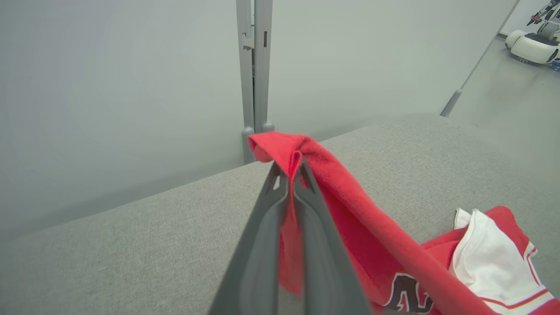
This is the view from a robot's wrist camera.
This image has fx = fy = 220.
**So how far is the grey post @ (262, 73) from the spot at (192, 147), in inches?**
~10.8 inches

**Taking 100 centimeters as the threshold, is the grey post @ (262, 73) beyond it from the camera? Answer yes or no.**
no

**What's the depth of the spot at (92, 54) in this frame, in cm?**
~35.8 centimeters

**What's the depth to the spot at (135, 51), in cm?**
~38.7 centimeters

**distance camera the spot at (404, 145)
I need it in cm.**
~46.6 centimeters

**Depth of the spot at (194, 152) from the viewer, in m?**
~0.600 meters

